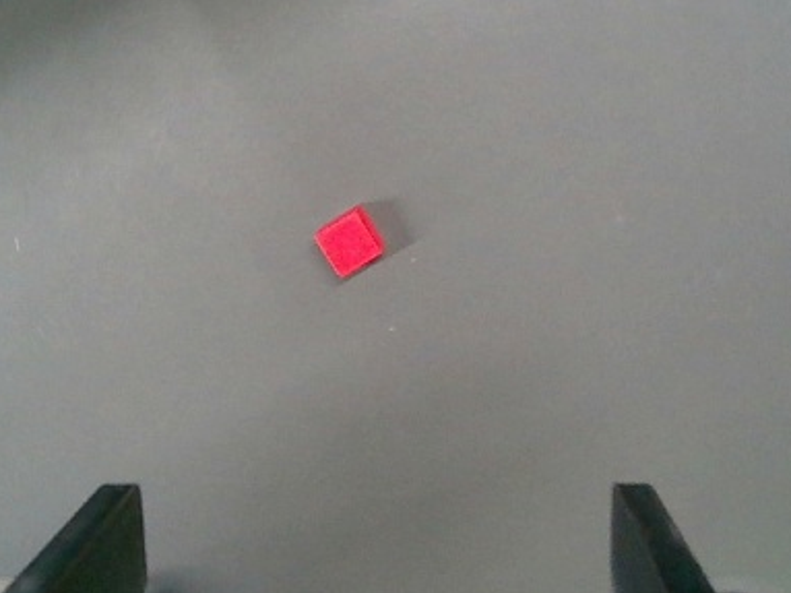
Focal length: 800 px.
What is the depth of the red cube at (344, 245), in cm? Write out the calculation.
True size ~ 4.2 cm
Endpoints: (325, 258), (374, 227)
Apparent size = sqrt((374 - 325)**2 + (258 - 227)**2) = 58 px
Depth = focal length * true size / apparent size = 800 * 4.2 / 58 = 57.9 cm
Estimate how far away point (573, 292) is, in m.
0.608
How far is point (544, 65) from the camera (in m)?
0.579
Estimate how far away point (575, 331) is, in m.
0.613
